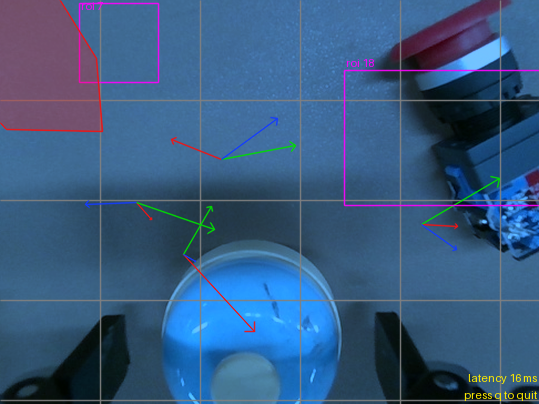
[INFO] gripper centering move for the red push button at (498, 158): right: 7.7 centimetres; up: 6.6 centimetres
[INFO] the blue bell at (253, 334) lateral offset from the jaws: right: 0.3 centimetres
